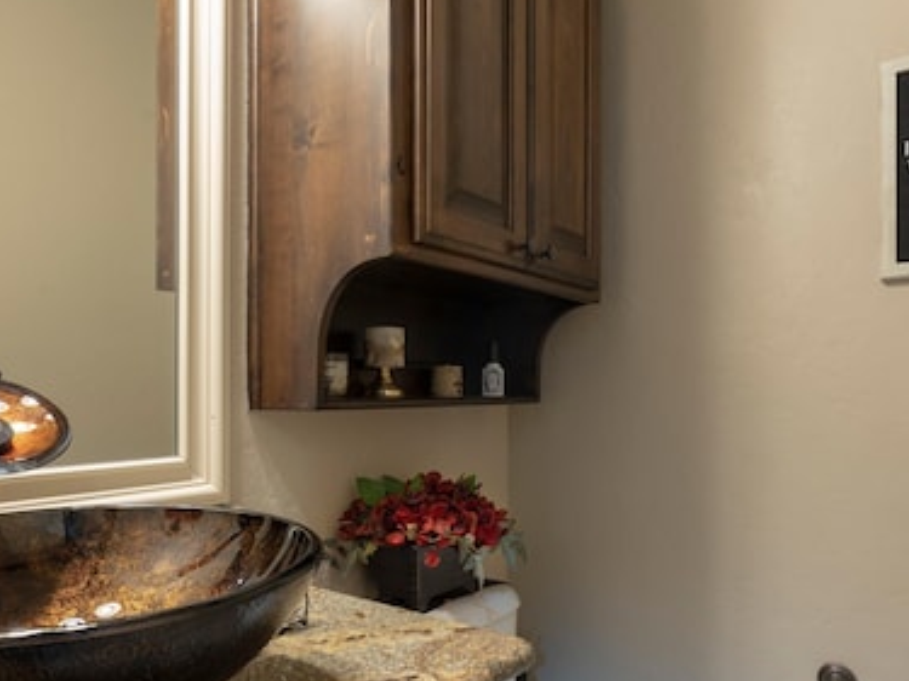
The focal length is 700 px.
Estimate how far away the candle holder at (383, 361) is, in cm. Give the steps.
Opposite edges: (384, 325), (384, 399)
Physical size ≈ 13.6 cm
Apparent size = 399 - 325 = 74 px
Depth = focal length · physical size / apparent size = 700 · 13.6 / 74 = 128.6 cm
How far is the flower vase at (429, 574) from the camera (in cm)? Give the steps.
Opposite edges: (366, 580), (480, 580)
Physical size ≈ 21.0 cm
Apparent size = 480 - 366 = 114 px
Depth = focal length · physical size / apparent size = 700 · 21.0 / 114 = 128.9 cm
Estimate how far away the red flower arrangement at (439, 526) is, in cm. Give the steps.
Opposite edges: (335, 533), (520, 540)
Physical size ≈ 34.5 cm
Apparent size = √((520 - 335)² + (540 - 533)²) = 185 px
Depth = focal length · physical size / apparent size = 700 · 34.5 / 185 = 130.5 cm
